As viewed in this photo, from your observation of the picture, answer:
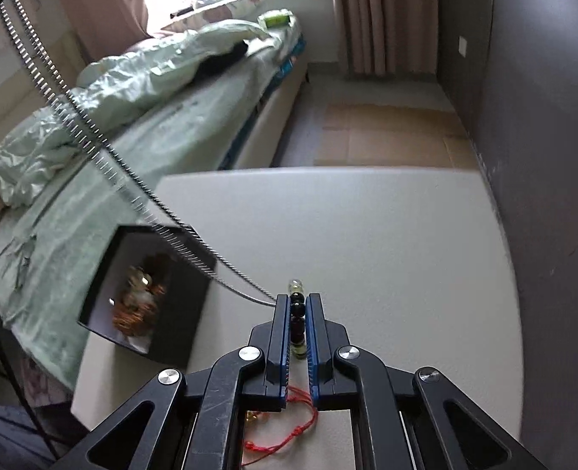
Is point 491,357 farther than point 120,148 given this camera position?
No

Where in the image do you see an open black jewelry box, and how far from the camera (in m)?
(144, 292), 0.217 m

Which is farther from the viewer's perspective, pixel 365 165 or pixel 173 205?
pixel 365 165

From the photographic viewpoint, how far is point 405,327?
0.184m

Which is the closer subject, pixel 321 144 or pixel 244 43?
pixel 244 43

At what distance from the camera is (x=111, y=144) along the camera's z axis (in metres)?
0.532

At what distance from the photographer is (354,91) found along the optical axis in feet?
4.195

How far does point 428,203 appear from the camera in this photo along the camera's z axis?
24.4cm

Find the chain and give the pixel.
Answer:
[97,134]

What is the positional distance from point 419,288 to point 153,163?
44.4cm

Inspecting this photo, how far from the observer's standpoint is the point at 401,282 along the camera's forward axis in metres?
0.206

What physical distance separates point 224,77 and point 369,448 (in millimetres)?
766

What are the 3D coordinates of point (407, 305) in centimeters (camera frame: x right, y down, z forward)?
(9.7, 5.8, 19.3)

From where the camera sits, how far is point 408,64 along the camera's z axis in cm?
119.4

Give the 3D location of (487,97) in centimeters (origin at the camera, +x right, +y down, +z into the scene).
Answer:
(73.3, -51.5, 66.1)

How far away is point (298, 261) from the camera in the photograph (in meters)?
0.241

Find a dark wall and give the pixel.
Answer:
(556,113)

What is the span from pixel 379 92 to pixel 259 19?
75.0 cm

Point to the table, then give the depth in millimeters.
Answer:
(377, 249), 229 millimeters

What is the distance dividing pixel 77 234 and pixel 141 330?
0.296 meters

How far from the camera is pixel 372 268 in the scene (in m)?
0.220

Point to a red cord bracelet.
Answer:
(288, 432)
